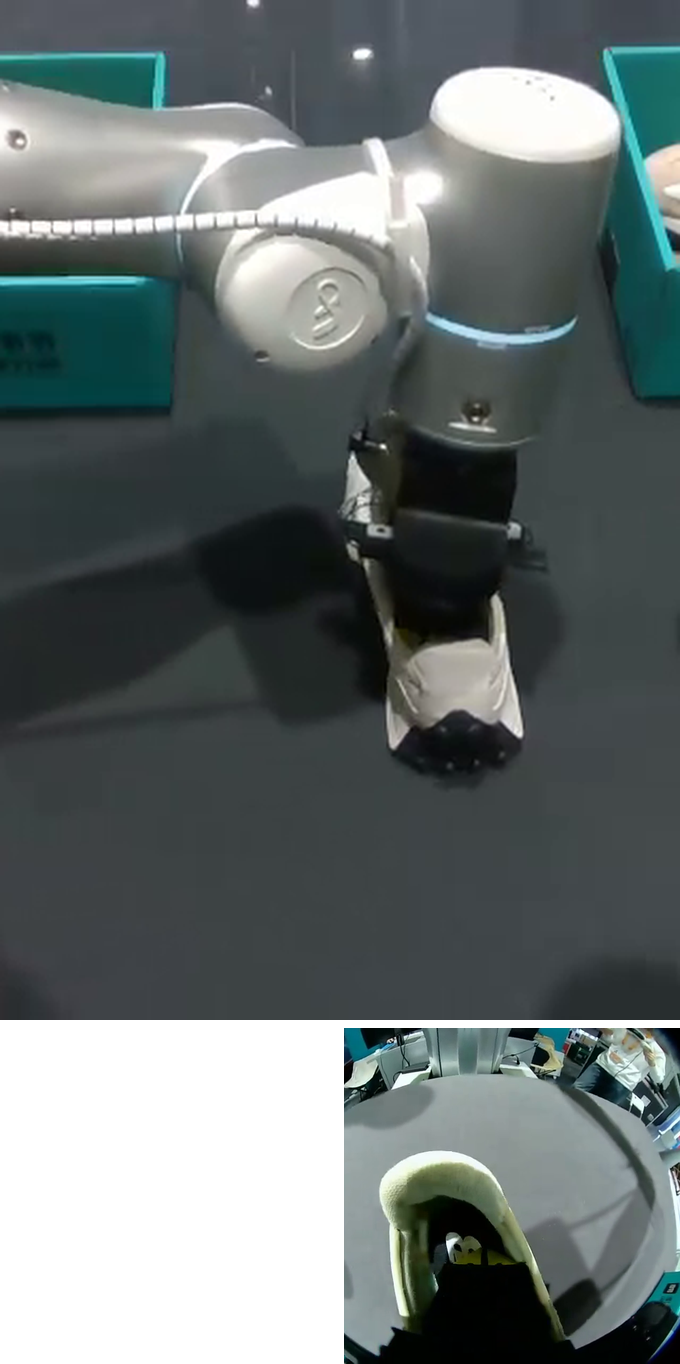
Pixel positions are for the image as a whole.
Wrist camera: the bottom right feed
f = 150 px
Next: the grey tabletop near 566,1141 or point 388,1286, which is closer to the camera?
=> That's point 388,1286.
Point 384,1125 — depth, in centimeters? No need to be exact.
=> Looks like 16 centimeters.
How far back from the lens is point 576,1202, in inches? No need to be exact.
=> About 8 inches.
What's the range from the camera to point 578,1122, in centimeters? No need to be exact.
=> Approximately 25 centimeters.
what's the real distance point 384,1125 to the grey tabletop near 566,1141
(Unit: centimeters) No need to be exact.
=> Around 31 centimeters, point to point.
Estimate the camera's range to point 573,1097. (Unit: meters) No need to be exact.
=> It's roughly 0.28 meters from the lens.
